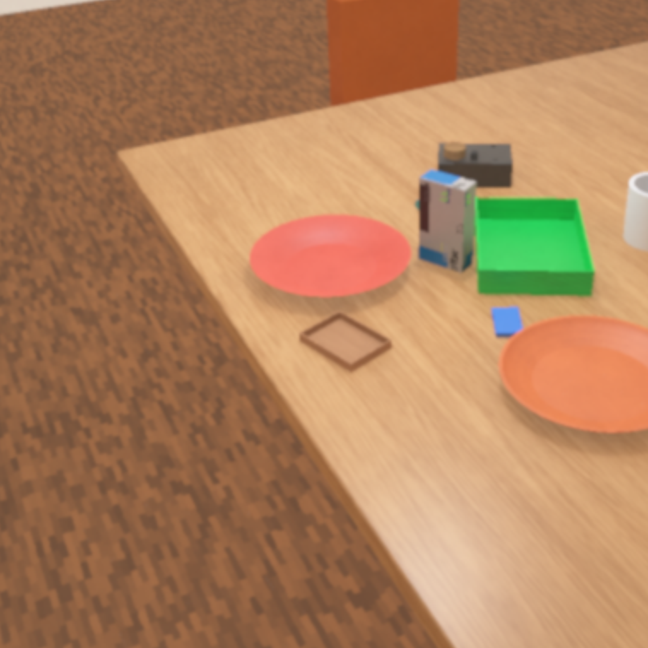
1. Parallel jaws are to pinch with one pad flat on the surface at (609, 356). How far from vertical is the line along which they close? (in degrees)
1
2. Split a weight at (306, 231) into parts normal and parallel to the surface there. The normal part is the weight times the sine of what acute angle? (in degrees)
63
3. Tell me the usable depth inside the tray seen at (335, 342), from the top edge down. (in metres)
0.011
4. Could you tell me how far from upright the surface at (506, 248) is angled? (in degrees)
90
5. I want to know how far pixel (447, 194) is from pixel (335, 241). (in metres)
0.189
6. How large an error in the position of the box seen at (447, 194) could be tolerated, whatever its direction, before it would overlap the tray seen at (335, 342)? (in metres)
0.171
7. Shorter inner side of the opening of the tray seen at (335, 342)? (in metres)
0.062
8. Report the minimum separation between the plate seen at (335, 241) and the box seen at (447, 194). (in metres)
0.012
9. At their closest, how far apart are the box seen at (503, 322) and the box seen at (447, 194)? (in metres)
0.095
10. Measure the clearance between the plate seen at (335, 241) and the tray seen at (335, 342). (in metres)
0.019
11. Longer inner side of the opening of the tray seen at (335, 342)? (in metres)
0.084
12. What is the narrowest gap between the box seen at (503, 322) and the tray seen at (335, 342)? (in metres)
0.123
